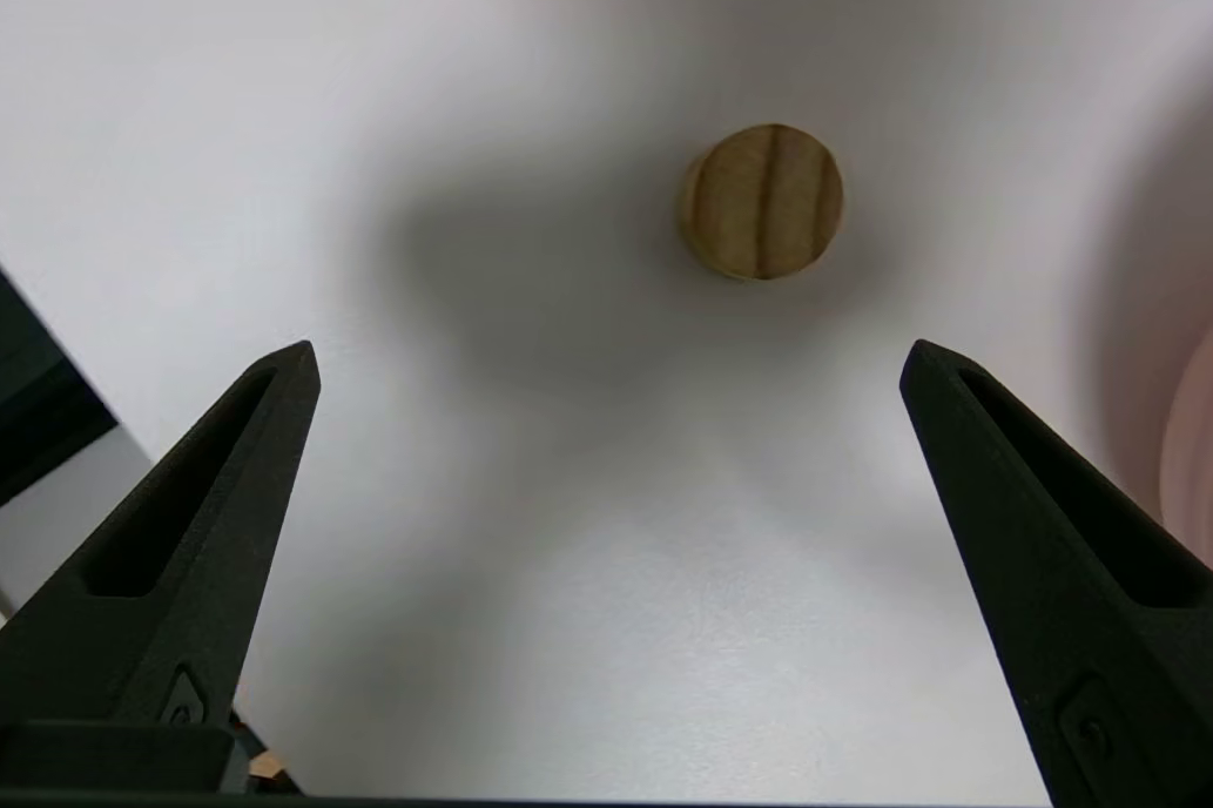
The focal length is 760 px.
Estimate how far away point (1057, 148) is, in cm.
17.7
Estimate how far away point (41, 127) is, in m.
0.178
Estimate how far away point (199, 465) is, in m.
0.091
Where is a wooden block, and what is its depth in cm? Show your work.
Pixel: (762, 189)
Edge pixels: (680, 202), (842, 202)
Span in pixels = 842 - 680 = 162 px
Actual span ≈ 3.3 cm
Depth = focal length × actual span / span in pixels = 760 × 3.3 / 162 = 15.5 cm
